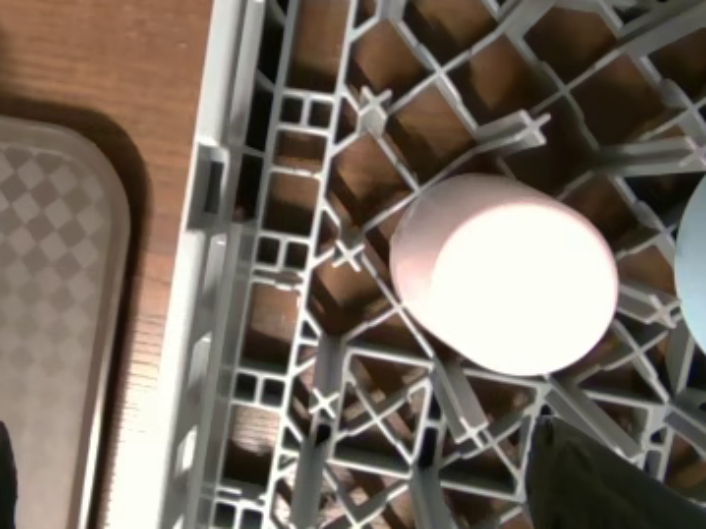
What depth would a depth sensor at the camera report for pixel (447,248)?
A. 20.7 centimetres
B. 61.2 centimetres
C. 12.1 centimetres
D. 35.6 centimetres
A
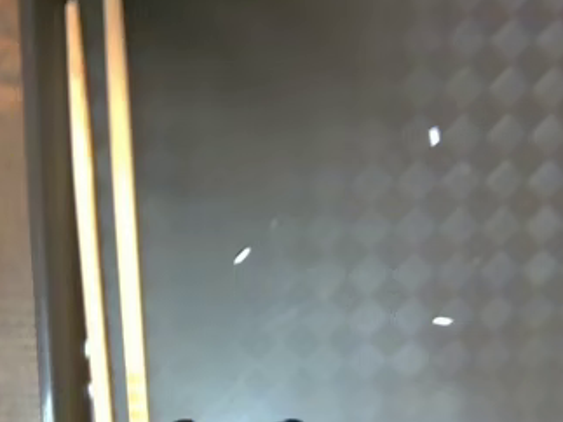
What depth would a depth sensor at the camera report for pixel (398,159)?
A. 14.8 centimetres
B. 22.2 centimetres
B
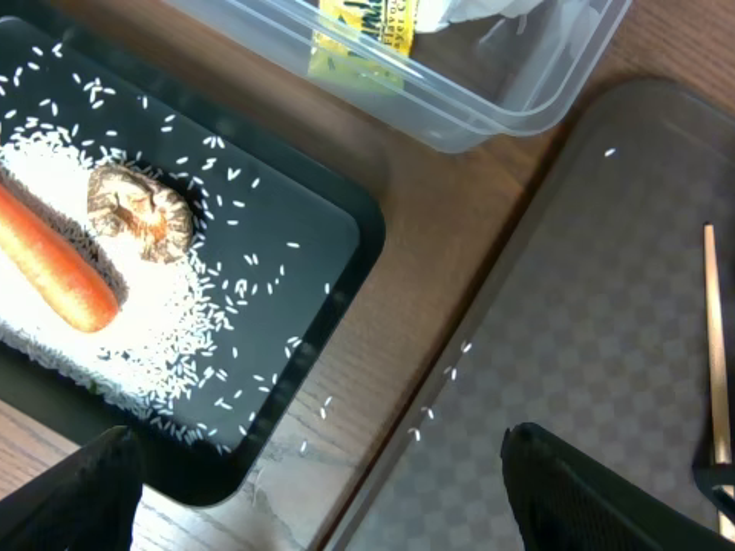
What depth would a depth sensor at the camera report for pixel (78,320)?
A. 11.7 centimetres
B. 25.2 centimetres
B
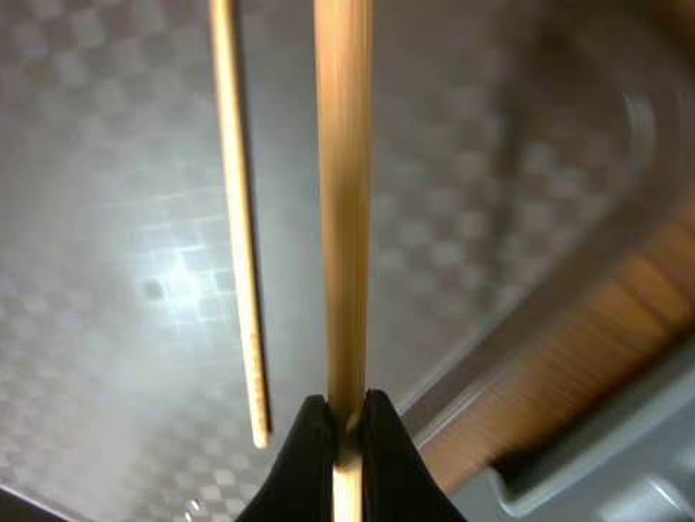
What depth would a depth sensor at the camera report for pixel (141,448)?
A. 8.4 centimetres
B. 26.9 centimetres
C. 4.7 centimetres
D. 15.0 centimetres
B
